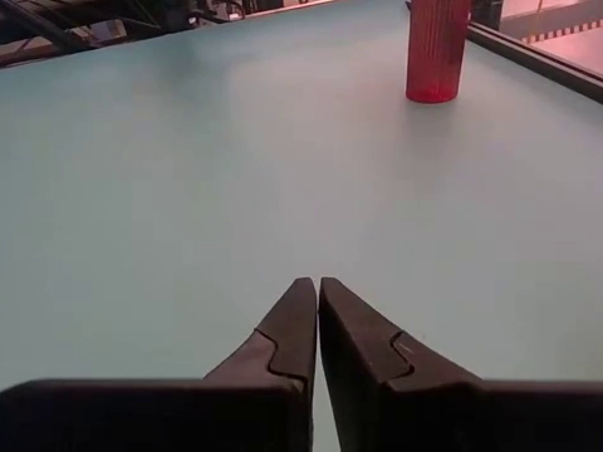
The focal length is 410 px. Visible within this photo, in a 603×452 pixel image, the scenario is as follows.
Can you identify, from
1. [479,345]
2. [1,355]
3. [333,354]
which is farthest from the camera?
[1,355]

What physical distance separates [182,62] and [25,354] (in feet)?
1.607

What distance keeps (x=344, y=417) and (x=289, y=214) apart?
8.97 inches

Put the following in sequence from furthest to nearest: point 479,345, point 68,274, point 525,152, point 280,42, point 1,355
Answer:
point 280,42
point 525,152
point 68,274
point 1,355
point 479,345

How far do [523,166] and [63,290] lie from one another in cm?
34.2

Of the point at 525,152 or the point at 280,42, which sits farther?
the point at 280,42

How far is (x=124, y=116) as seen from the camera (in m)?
0.474

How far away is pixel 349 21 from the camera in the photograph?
0.646 metres

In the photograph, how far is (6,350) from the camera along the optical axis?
0.761 ft

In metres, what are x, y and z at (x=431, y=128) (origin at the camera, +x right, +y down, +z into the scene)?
(0.115, -0.087, 0.369)

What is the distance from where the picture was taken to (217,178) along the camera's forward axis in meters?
0.347

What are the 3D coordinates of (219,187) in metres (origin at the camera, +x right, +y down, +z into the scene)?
(-0.069, -0.032, 0.337)

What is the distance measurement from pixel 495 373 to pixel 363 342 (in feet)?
0.511

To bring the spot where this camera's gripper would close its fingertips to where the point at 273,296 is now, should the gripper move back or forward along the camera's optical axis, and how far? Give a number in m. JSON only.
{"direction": "forward", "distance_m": 0.134}

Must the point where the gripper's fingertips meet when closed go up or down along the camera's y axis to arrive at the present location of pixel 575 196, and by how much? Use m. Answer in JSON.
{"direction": "up", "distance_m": 0.039}

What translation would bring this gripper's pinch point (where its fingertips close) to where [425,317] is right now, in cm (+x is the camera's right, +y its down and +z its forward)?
(6.1, 3.0, 11.3)

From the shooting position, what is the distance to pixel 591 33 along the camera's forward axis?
8.478 ft

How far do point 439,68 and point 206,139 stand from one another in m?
0.237

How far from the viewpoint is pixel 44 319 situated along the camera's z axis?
248mm

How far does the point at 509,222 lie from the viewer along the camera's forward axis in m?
0.270

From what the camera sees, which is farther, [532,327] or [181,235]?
[181,235]

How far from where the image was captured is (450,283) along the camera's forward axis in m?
0.238

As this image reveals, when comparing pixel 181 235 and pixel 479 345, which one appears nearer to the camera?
pixel 479 345

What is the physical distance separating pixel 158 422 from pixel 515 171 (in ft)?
1.075

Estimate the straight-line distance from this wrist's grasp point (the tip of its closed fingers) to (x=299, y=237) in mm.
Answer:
171

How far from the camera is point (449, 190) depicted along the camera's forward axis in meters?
0.301

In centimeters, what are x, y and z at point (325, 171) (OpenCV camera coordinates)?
(2.0, -4.5, 33.7)
